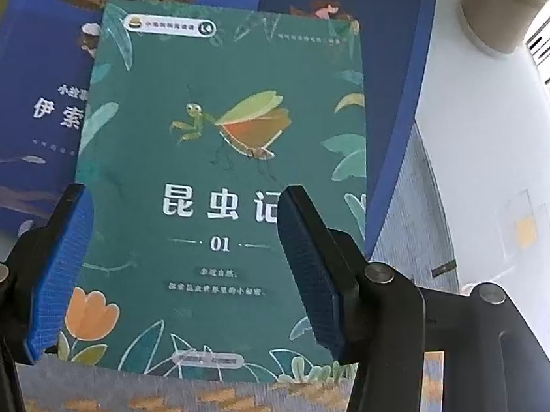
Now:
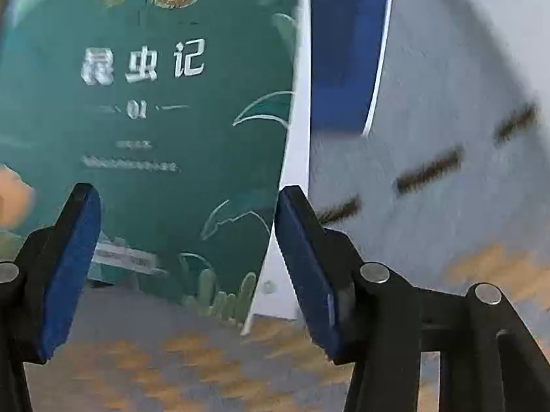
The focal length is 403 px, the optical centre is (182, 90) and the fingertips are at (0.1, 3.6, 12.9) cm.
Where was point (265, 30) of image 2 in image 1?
[339, 203]
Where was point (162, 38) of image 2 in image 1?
[242, 184]
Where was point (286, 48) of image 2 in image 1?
[357, 223]
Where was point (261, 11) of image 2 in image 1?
[335, 186]
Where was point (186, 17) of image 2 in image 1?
[265, 169]
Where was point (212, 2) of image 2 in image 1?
[288, 162]
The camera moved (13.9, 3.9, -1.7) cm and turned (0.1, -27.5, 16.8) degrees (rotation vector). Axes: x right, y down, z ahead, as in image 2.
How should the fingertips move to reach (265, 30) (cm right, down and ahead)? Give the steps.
Match in image 1: (339, 203)
Lens distortion: large, but it has little effect on this depth
Without the rotation = (339, 203) rotated by (-0.1, 27.5, -16.8) degrees = (685, 144)
Parallax in x = 685 - 265 = 420 px
Pixels from centre = 685 - 182 = 503 px
Depth = (focal length × move right - pixels from centre × move ahead) / parallax = (403 × 13.9 - 503 × (-1.7)) / 420 = (5601.7 - (-855.1)) / 420 = 6456.8 / 420 = 15.4 cm
Right of the camera = (x - centre x) × depth / focal length = (265 - 182) × 15.4 / 403 = 3.2 cm
Down from the camera = (y - centre y) × depth / focal length = (30 - 90) × 15.4 / 403 = -2.3 cm
Offset = (right, down, depth) - fingertips = (3.2, -2.3, 15.4) - (0.1, 3.6, 12.9) = (3.1, -5.9, 2.5) cm
Between the fingers? no
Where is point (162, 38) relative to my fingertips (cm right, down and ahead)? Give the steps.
Match in image 1: (242, 184)
Lens distortion: small
Without the rotation = (242, 184) rotated by (-0.1, 27.5, -16.8) degrees = (506, 148)
Parallax in x = 506 - 162 = 344 px
Pixels from centre = 506 - 182 = 324 px
Depth = (focal length × move right - pixels from centre × move ahead) / parallax = (403 × 13.9 - 324 × (-1.7)) / 344 = (5601.7 - (-550.8)) / 344 = 6152.5 / 344 = 17.9 cm
Right of the camera = (x - centre x) × depth / focal length = (162 - 182) × 17.9 / 403 = -0.9 cm
Down from the camera = (y - centre y) × depth / focal length = (38 - 90) × 17.9 / 403 = -2.3 cm
Offset = (right, down, depth) - fingertips = (-0.9, -2.3, 17.9) - (0.1, 3.6, 12.9) = (-1.0, -5.9, 5.0) cm
Between the fingers? no
